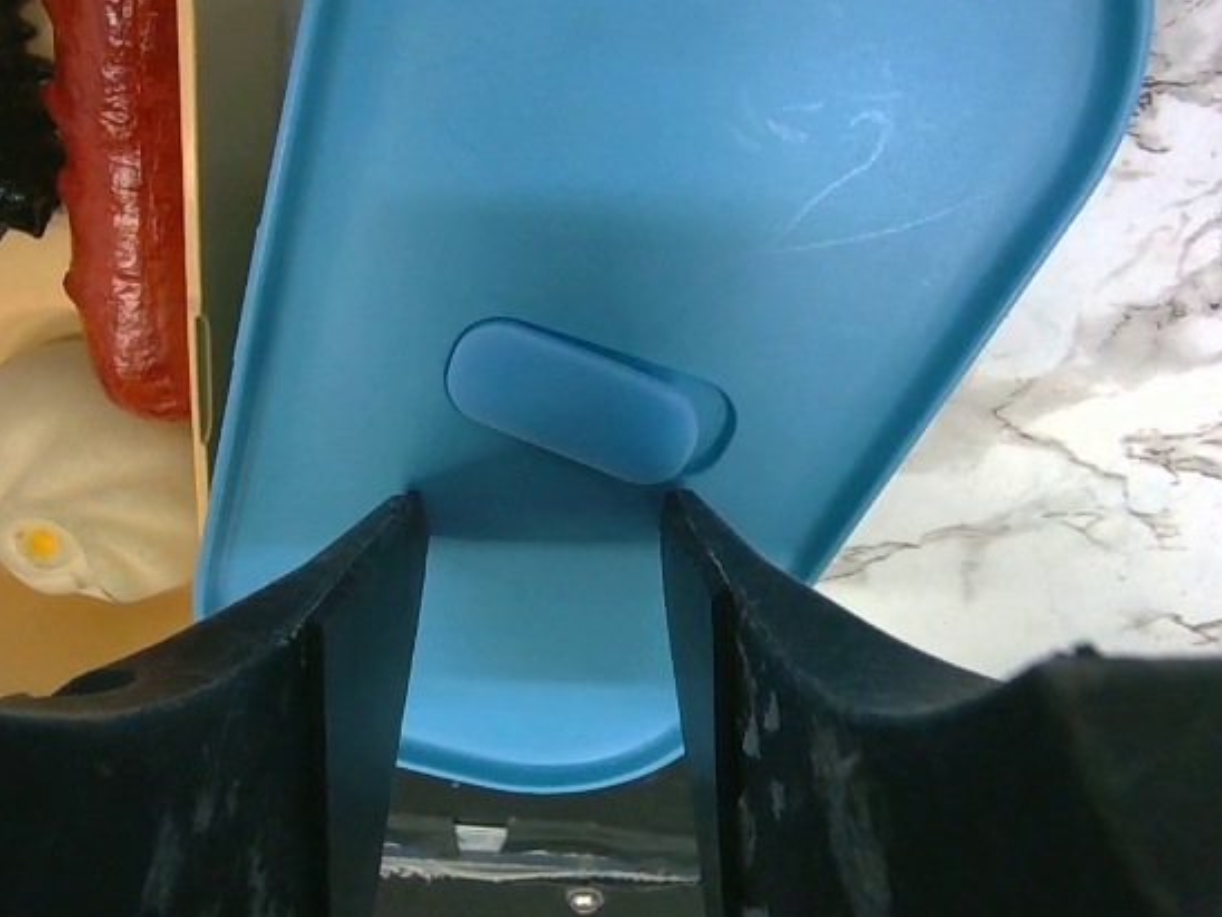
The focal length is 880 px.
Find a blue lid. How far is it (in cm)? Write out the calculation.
Position in the image: (681, 159)
Edges: (266, 213), (972, 356)
Size in pixels = √((972 - 266)² + (356 - 213)²) = 720 px
Physical size ≈ 10.1 cm
Distance from the camera = focal length · physical size / size in pixels = 880 · 10.1 / 720 = 12.3 cm
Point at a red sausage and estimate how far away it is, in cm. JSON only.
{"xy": [114, 103], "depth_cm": 12.8}
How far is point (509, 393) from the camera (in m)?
0.13
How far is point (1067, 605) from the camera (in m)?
0.22
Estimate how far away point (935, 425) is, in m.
0.19
